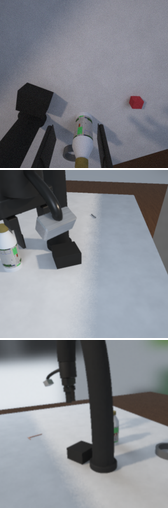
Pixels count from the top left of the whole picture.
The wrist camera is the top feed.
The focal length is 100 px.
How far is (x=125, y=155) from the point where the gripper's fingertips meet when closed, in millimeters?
481

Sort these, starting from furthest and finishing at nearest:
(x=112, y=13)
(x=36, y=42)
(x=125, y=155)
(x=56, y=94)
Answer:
1. (x=125, y=155)
2. (x=56, y=94)
3. (x=36, y=42)
4. (x=112, y=13)

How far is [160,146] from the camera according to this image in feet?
1.29

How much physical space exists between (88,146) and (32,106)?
0.577ft

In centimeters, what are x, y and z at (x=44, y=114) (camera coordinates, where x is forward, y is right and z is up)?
(27.0, -11.3, -8.6)

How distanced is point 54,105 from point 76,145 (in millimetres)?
136

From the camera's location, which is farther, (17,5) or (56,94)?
(56,94)

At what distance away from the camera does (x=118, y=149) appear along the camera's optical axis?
0.42m

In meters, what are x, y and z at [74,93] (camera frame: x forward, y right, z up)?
(0.284, -0.029, -0.029)

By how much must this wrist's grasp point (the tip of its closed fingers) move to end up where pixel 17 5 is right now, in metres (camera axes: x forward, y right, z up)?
(0.087, -0.122, 0.204)

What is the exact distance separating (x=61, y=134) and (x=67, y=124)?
72mm

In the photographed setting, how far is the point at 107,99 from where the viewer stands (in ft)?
0.95

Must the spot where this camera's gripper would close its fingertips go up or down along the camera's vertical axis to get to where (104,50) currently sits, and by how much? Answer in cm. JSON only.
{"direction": "up", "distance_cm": 12.7}

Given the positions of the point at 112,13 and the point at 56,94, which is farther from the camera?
the point at 56,94

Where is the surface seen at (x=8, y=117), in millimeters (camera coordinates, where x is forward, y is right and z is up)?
(348, -272, -121)

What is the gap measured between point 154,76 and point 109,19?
0.18 metres

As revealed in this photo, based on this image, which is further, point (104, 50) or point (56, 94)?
point (56, 94)

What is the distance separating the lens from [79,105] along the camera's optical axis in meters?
0.31

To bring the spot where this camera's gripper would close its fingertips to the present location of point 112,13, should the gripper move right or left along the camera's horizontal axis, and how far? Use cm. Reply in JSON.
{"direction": "right", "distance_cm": 6.3}

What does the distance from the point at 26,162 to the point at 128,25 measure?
2.473ft

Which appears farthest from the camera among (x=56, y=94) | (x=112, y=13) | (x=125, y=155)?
(x=125, y=155)

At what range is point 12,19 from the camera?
0.20 m

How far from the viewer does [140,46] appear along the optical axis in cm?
21.4

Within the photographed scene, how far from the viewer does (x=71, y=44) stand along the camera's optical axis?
0.22 metres

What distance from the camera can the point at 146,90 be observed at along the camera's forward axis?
0.879 feet

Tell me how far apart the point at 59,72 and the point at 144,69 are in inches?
8.48

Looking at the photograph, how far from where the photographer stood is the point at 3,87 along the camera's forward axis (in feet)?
0.94
